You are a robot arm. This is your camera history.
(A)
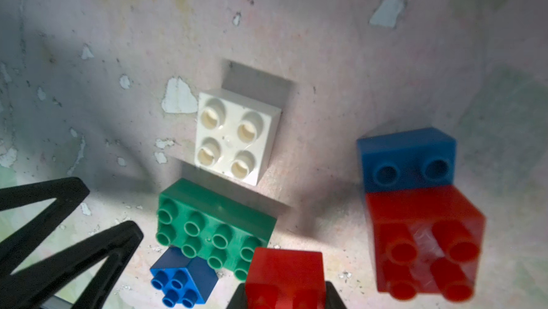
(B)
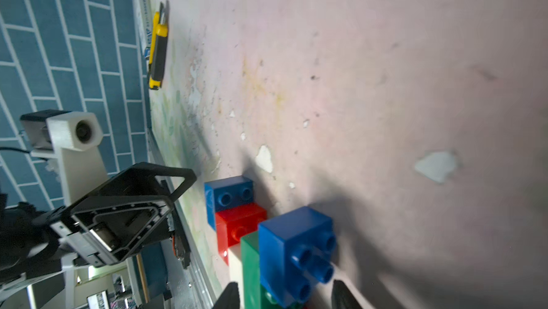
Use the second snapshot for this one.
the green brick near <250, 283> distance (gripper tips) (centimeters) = 2.7
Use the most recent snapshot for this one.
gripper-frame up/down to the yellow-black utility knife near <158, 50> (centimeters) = up by 9.8
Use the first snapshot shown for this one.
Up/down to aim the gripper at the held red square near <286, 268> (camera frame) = up
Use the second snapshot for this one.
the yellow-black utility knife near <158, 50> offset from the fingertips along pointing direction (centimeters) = 28.1
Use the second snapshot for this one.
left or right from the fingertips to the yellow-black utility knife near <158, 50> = left
